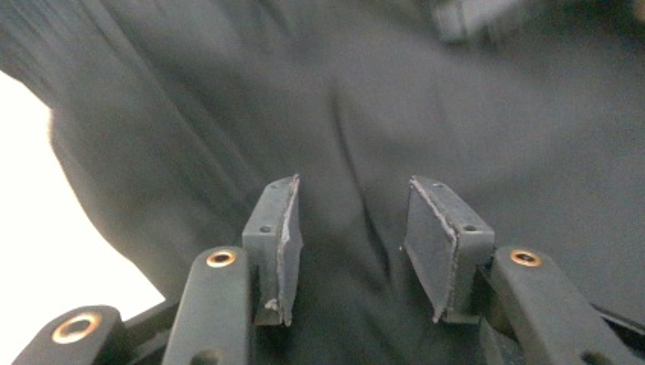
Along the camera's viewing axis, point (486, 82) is 0.169 metres out.
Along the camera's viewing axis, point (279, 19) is 0.172 metres out.
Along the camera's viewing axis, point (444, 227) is 0.078 metres out.
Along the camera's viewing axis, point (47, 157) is 0.117 metres out.
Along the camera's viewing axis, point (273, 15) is 0.172 metres out.
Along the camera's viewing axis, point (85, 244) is 0.103 metres out.
